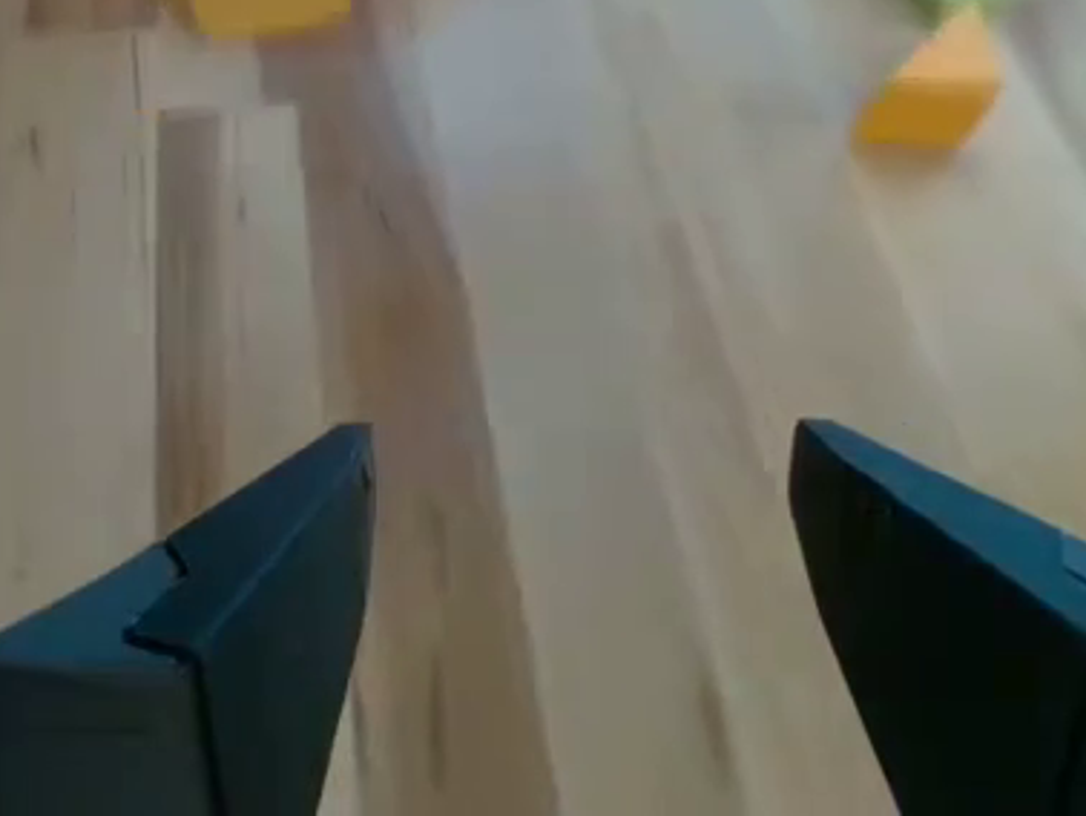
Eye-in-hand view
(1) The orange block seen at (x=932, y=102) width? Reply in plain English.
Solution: 45 millimetres wide.
